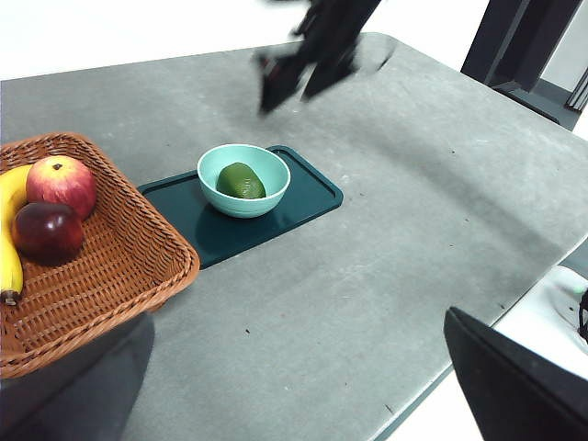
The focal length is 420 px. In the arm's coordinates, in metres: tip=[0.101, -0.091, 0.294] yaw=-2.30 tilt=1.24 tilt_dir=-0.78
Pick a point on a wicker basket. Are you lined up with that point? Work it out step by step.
Wicker basket: pixel (120, 276)
Where the gripper would land if lowered vertically: below the picture
Offset right in the picture ~ -0.157 m
Offset up in the picture ~ 0.230 m
Picture right, in the arm's axes = (cos(yaw), sin(yaw)) = (cos(-2.30), sin(-2.30)) = (-0.666, -0.746)
Picture up, in the arm's axes = (-sin(yaw), cos(yaw)) = (0.746, -0.666)
Move = offset right * picture right + offset up * picture up = -0.157 * (-0.666, -0.746) + 0.230 * (0.746, -0.666) = (0.276, -0.036) m
Goal = tip + move = (0.101, -0.091) + (0.276, -0.036) = (0.377, -0.127) m
Length of the move = sqrt(0.276**2 + (-0.036)**2) = 0.278 m
Lined up (within 0.02 m)? 0.278 >= 0.02, so no
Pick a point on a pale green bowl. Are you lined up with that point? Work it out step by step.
Pale green bowl: pixel (243, 208)
Where the gripper would land if lowered vertically: below the picture
Offset right in the picture ~ -0.038 m
Offset up in the picture ~ 0.336 m
Picture right, in the arm's axes = (cos(yaw), sin(yaw)) = (cos(-2.30), sin(-2.30)) = (-0.666, -0.746)
Picture up, in the arm's axes = (-sin(yaw), cos(yaw)) = (0.746, -0.666)
Move = offset right * picture right + offset up * picture up = -0.038 * (-0.666, -0.746) + 0.336 * (0.746, -0.666) = (0.276, -0.195) m
Goal = tip + move = (0.101, -0.091) + (0.276, -0.195) = (0.377, -0.286) m
Length of the move = sqrt(0.276**2 + (-0.195)**2) = 0.338 m
Lined up (within 0.02 m)? 0.338 >= 0.02, so no
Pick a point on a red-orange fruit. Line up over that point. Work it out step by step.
Red-orange fruit: pixel (62, 183)
Where the gripper would land if lowered vertically: below the picture
Offset right in the picture ~ -0.228 m
Offset up in the picture ~ 0.293 m
Picture right, in the arm's axes = (cos(yaw), sin(yaw)) = (cos(-2.30), sin(-2.30)) = (-0.666, -0.746)
Picture up, in the arm's axes = (-sin(yaw), cos(yaw)) = (0.746, -0.666)
Move = offset right * picture right + offset up * picture up = -0.228 * (-0.666, -0.746) + 0.293 * (0.746, -0.666) = (0.370, -0.025) m
Goal = tip + move = (0.101, -0.091) + (0.370, -0.025) = (0.471, -0.116) m
Length of the move = sqrt(0.370**2 + (-0.025)**2) = 0.371 m
Lined up before the move (within 0.02 m)? 0.371 >= 0.02, so no
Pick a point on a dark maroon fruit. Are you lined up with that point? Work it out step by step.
Dark maroon fruit: pixel (47, 230)
Where the gripper would land if lowered vertically: below the picture
Offset right in the picture ~ -0.221 m
Offset up in the picture ~ 0.233 m
Picture right, in the arm's axes = (cos(yaw), sin(yaw)) = (cos(-2.30), sin(-2.30)) = (-0.666, -0.746)
Picture up, in the arm's axes = (-sin(yaw), cos(yaw)) = (0.746, -0.666)
Move = offset right * picture right + offset up * picture up = -0.221 * (-0.666, -0.746) + 0.233 * (0.746, -0.666) = (0.321, 0.010) m
Goal = tip + move = (0.101, -0.091) + (0.321, 0.010) = (0.422, -0.081) m
Length of the move = sqrt(0.321**2 + 0.010**2) = 0.321 m
Lined up (within 0.02 m)? 0.321 >= 0.02, so no
